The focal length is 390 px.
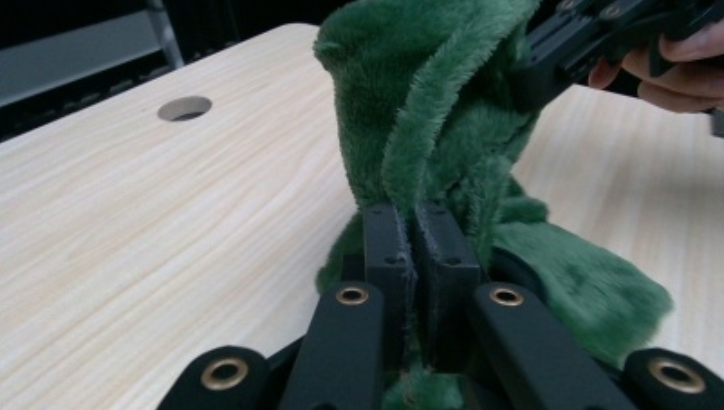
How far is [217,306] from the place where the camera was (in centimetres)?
21.4

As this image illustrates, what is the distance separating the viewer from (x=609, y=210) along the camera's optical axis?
0.264 metres

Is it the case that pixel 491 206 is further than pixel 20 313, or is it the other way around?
pixel 20 313

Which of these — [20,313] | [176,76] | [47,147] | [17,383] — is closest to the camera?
[17,383]

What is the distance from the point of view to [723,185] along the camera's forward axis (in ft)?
0.913

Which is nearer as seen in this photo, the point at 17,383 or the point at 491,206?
the point at 491,206

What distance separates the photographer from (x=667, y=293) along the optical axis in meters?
0.191

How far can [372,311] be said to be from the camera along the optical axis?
67 mm

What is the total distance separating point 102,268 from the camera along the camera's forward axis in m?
0.236

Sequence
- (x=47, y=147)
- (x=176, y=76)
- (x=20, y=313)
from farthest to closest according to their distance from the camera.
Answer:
(x=176, y=76), (x=47, y=147), (x=20, y=313)

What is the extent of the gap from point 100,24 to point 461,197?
1715mm

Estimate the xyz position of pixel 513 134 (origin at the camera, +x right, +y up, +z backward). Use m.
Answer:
(0.065, 0.030, -0.166)

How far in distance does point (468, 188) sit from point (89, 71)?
1721mm

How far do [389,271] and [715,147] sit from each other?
0.373 metres

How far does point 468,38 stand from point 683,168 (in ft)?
0.966

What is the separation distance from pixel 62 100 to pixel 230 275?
5.790ft

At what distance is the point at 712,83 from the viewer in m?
0.187

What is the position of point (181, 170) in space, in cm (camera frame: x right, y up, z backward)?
(-13.9, 2.6, -30.6)

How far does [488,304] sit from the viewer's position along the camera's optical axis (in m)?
0.069

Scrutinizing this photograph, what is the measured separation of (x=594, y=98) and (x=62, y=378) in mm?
455

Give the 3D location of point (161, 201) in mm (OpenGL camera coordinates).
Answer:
(-142, 2, -280)

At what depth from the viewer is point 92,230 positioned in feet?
0.850

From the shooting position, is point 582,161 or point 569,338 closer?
point 569,338
